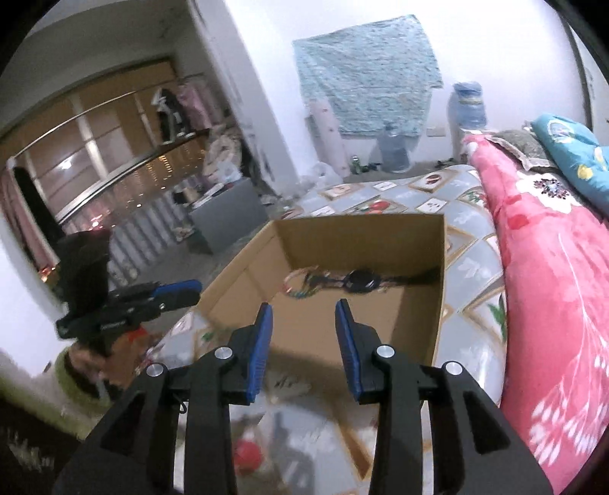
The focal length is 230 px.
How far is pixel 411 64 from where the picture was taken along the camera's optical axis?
1.352 m

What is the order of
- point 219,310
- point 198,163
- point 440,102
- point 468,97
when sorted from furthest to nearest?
1. point 198,163
2. point 440,102
3. point 468,97
4. point 219,310

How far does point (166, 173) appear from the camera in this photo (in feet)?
7.684

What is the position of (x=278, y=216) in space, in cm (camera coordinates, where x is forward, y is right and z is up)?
(193.4, -19.9, 29.3)

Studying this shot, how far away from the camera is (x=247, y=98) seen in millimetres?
1678

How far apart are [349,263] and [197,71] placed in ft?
10.298

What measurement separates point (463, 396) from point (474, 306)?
0.876 ft

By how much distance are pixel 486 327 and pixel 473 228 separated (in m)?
0.207

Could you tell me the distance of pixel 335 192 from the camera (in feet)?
2.392

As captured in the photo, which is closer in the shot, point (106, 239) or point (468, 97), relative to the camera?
point (106, 239)

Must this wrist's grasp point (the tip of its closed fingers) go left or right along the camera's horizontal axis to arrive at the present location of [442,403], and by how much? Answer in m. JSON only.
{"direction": "right", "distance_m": 0.046}

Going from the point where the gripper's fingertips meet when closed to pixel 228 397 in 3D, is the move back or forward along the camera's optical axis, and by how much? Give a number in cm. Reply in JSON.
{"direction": "back", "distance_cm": 6.2}

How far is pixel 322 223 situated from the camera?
38.0 centimetres

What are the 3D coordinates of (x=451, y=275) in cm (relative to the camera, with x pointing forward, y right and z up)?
(30.6, 23.1, -3.6)

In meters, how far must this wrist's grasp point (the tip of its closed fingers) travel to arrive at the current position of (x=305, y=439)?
0.198

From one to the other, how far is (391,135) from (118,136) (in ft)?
9.747

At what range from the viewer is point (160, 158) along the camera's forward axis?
7.333 feet

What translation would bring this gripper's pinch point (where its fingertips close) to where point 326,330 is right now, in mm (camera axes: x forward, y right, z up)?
(201, 35, -79)

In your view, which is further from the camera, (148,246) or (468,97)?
(148,246)

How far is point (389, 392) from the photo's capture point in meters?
0.060

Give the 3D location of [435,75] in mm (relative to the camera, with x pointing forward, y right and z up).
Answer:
(1317, 1137, 1499)

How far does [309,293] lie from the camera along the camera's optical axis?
0.405 meters

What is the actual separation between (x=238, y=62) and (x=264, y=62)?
0.763 feet

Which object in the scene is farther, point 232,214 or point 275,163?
point 275,163

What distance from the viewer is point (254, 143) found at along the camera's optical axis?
197.5cm

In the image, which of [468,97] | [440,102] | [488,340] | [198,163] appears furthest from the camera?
[198,163]

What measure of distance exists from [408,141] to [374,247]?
2034 mm
